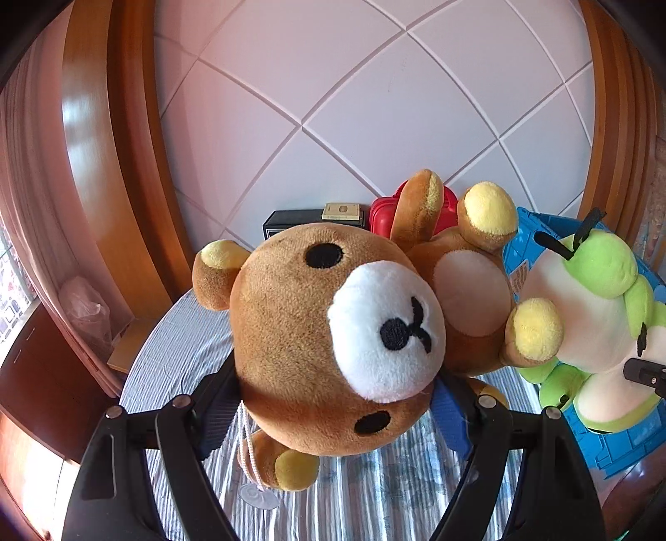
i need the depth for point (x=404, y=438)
38.6 cm
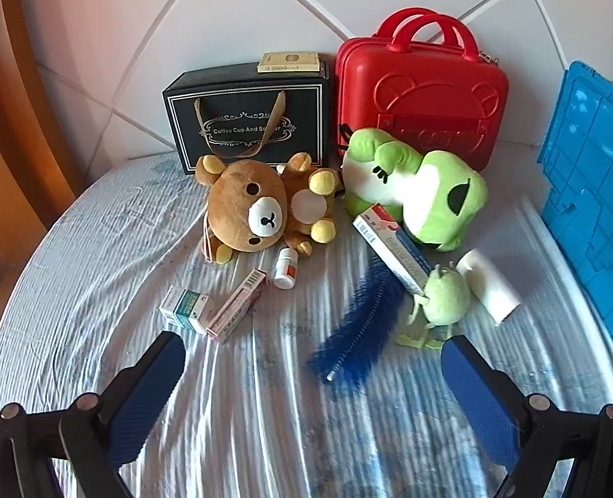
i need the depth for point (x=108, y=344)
34.2 cm
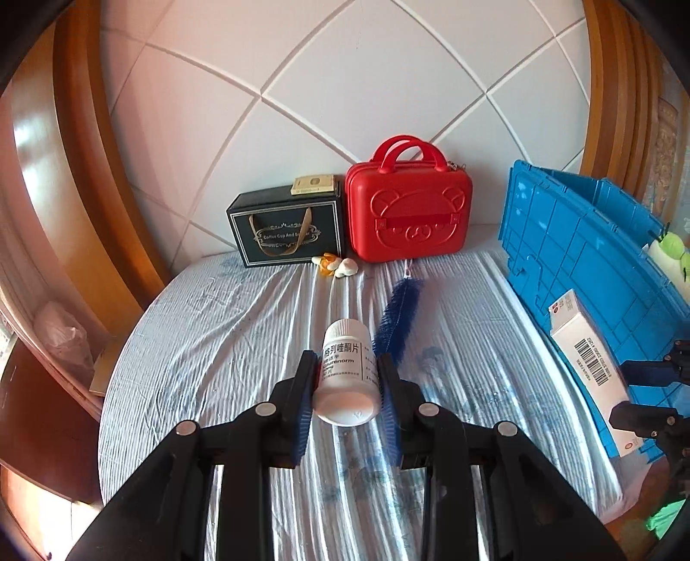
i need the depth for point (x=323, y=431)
37.2 cm
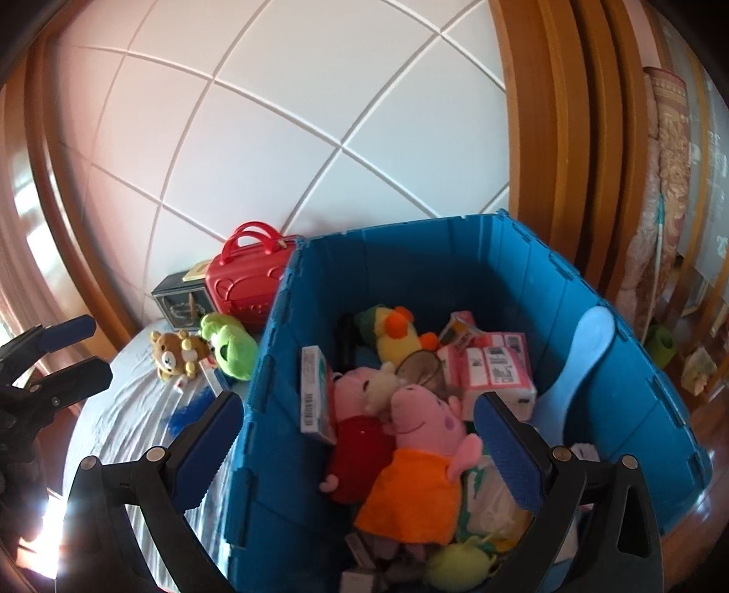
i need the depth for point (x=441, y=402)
30.7 cm
